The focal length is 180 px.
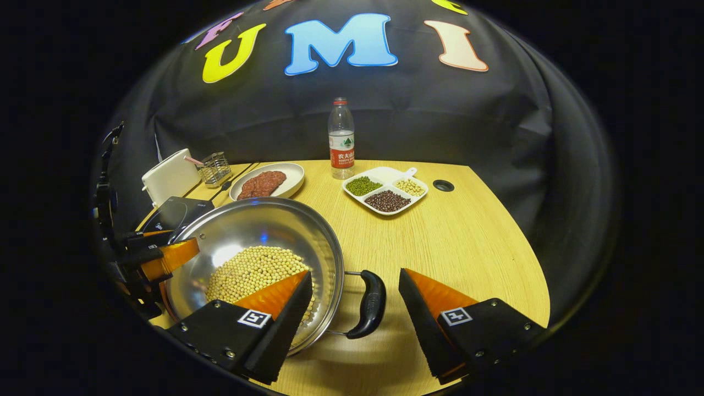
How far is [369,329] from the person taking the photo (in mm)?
100

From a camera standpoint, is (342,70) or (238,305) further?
(342,70)

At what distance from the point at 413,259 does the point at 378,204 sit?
0.136m

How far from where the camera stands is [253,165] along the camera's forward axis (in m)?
0.551

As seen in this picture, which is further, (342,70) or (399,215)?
(342,70)

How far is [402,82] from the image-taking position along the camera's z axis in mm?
366

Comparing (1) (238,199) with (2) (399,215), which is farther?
(1) (238,199)

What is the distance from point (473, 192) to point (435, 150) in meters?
0.196

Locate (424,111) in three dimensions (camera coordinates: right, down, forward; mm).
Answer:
(203, -292, 408)

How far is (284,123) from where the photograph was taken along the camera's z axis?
1.605 feet

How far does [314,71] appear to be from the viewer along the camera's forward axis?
37.2cm

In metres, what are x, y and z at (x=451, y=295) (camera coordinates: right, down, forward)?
(0.067, 0.071, 0.090)

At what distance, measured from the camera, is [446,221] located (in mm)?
289

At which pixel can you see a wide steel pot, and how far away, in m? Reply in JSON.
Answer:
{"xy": [258, 225], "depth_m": 0.258}

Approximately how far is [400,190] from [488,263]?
0.236 meters

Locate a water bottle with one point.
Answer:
[341, 138]

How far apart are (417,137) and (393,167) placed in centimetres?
12.9

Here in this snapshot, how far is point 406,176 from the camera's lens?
395 mm

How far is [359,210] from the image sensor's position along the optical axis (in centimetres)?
33.6

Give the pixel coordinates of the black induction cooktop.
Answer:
[170, 212]
